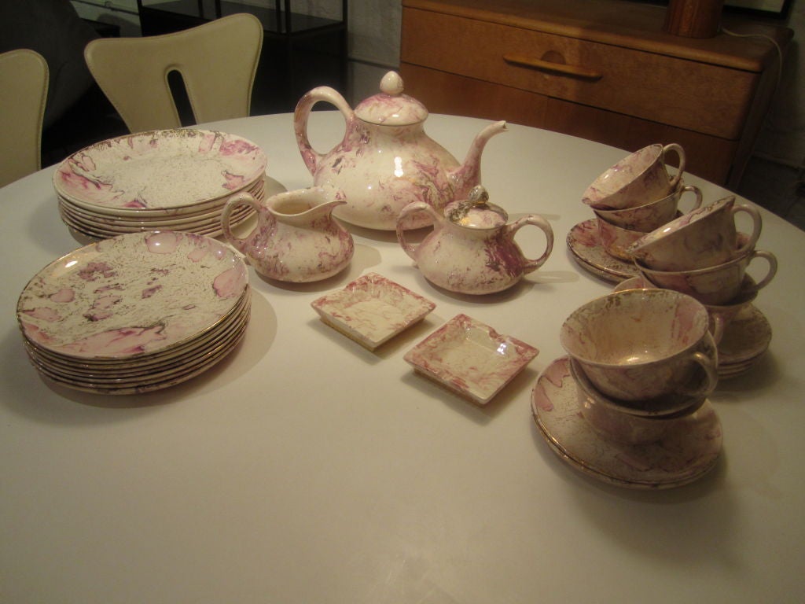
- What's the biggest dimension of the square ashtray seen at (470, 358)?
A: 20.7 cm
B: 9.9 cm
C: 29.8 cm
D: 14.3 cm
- B
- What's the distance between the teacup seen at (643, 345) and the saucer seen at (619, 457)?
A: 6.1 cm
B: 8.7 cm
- B
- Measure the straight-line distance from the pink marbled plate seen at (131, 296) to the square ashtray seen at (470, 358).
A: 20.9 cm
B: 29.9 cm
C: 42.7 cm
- B
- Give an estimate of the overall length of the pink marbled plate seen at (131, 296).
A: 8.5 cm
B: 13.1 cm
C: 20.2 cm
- C
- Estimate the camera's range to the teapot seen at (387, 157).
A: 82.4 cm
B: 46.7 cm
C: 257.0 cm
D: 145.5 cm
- A
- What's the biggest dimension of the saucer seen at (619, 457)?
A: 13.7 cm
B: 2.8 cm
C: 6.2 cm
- A
